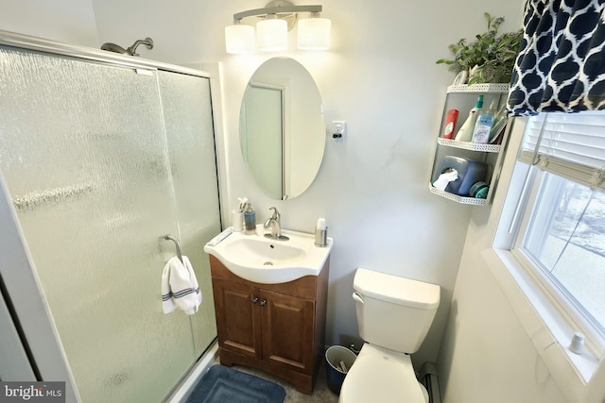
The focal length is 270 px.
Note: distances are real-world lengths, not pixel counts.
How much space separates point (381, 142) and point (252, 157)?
77 centimetres

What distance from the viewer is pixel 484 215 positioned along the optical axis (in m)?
1.17

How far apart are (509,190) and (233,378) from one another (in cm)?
183

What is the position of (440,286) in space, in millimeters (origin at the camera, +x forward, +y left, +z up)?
(1479, -765, -473)

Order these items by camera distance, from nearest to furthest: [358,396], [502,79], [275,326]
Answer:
[502,79]
[358,396]
[275,326]

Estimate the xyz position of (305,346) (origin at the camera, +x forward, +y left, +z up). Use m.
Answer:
(1.49, -0.02, -0.82)

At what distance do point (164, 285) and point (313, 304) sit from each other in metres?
0.75

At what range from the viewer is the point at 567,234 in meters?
0.80

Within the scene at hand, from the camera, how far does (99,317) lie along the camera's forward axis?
1.13 metres

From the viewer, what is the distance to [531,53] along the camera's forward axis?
2.37 feet

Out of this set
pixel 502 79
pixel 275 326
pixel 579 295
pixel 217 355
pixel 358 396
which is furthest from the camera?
pixel 217 355

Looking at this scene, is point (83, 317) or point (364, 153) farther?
point (364, 153)

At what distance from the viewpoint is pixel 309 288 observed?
4.49ft

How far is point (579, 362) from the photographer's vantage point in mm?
581

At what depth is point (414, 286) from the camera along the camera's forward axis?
4.75ft

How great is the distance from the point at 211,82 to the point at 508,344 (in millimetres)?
1830

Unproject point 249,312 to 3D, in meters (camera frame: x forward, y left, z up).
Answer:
(1.55, 0.31, -0.65)

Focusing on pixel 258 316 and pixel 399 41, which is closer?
pixel 399 41

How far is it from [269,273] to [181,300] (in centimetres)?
46

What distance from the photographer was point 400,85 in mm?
1268

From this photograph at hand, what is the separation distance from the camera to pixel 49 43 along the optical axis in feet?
2.73

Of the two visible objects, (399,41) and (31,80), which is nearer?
(31,80)

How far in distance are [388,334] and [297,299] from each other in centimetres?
53
